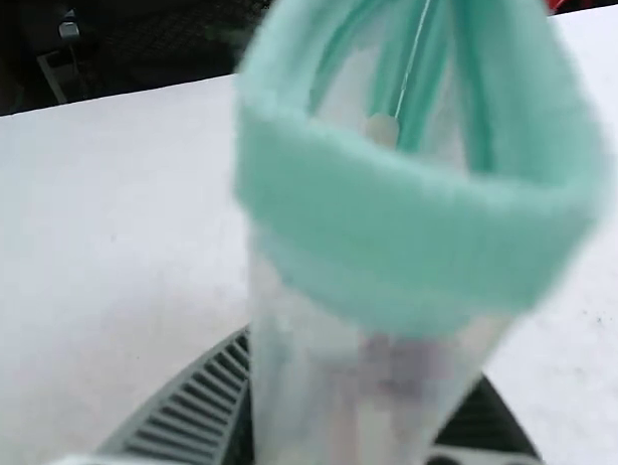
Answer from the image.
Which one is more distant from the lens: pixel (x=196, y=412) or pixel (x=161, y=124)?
Pixel (x=161, y=124).
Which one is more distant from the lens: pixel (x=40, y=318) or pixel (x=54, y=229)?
Pixel (x=54, y=229).
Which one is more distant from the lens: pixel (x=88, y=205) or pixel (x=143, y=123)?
Pixel (x=143, y=123).
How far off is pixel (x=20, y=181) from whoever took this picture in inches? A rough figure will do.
14 inches.
